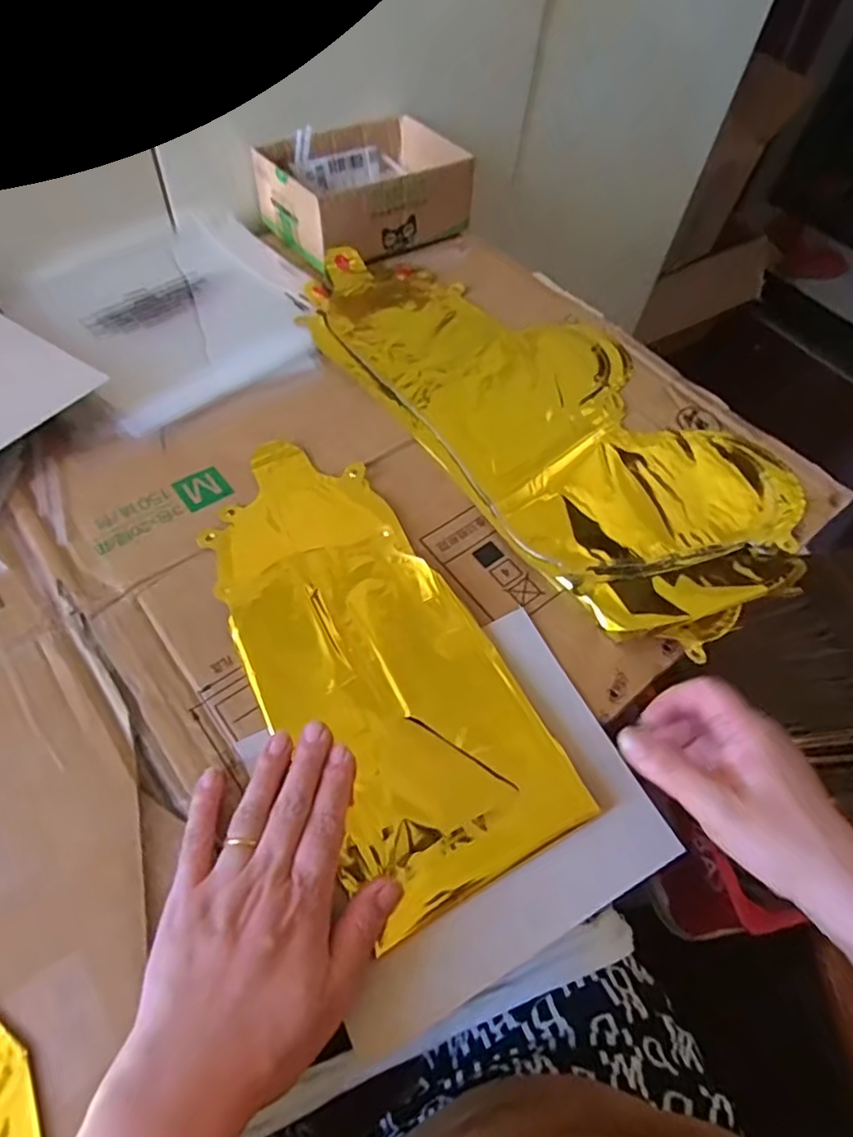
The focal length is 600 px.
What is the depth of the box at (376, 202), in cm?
62.7
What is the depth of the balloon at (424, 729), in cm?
37.7
